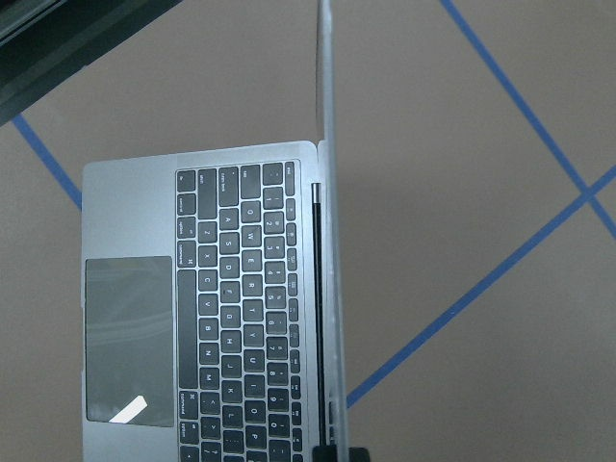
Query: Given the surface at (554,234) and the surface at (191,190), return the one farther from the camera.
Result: the surface at (554,234)
